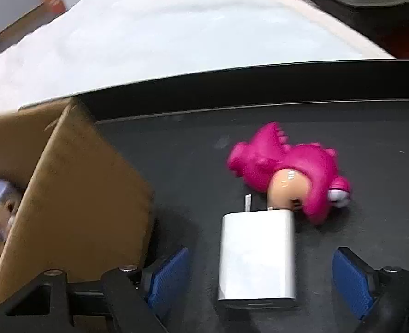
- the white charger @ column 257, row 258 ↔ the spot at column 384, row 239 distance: 6.9 cm
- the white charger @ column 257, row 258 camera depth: 16.3 cm
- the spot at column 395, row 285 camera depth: 7.8 cm
